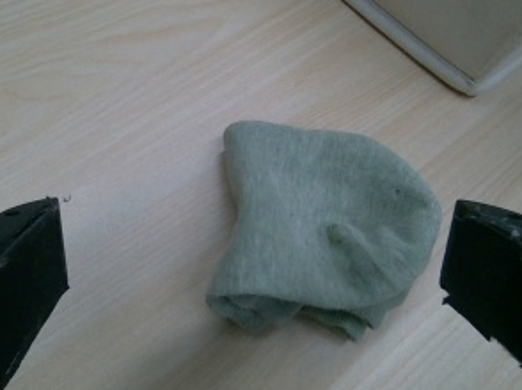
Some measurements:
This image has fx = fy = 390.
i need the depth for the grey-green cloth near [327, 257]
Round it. 0.13 meters.
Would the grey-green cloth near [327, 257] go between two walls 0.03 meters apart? No.
